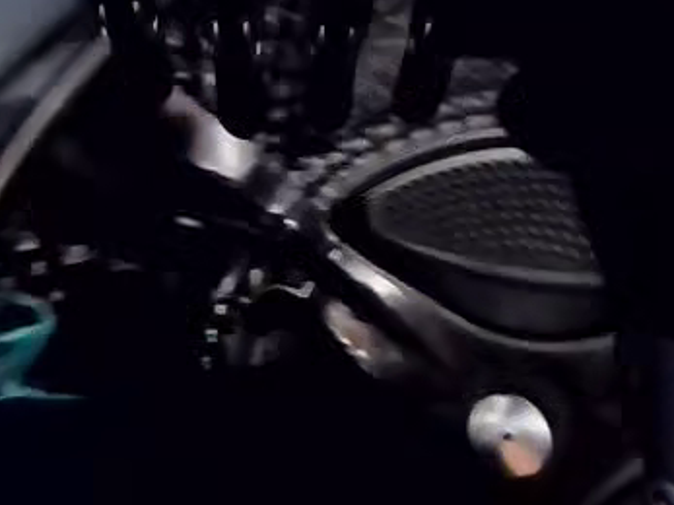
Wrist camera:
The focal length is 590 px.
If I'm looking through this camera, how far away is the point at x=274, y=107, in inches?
5.6 in.
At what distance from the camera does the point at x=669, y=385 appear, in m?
0.092 m.
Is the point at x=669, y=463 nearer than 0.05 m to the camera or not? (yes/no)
No.
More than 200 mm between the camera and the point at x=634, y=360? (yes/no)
No.
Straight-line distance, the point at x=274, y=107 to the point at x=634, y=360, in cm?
9.4 cm.
